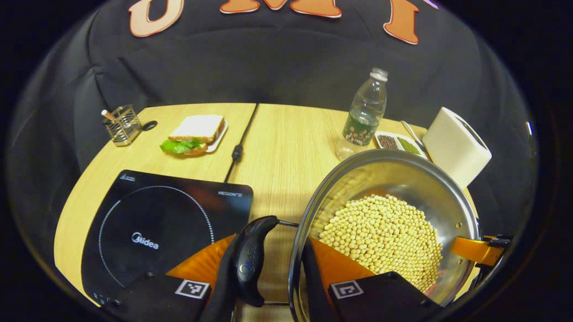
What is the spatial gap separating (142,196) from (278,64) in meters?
0.504

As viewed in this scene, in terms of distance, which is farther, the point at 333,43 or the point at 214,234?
the point at 333,43

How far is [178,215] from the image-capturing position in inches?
7.22

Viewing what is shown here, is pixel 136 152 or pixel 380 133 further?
pixel 380 133

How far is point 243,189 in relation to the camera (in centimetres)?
23.3

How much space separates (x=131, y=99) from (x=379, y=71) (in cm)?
86.1

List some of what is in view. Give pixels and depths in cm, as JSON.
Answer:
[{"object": "induction cooktop", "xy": [159, 229], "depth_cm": 16.1}, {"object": "pale wooden table", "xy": [280, 146], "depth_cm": 37.6}, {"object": "shiny steel pot", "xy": [385, 185], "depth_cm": 20.6}]

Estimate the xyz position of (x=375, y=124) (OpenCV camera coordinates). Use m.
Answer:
(0.160, -0.073, 0.280)

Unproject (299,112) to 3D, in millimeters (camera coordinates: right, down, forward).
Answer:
(41, -165, 505)

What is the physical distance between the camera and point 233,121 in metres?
0.434

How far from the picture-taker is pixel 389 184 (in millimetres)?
206

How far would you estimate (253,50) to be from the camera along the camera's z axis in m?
0.412

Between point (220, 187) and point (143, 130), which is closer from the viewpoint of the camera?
point (220, 187)

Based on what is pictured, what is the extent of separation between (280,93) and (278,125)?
17.0 cm

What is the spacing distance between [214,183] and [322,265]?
0.639 feet

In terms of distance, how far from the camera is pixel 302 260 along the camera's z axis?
0.354 ft

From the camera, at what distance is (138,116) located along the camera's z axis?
0.451 meters

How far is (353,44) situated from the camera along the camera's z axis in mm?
377
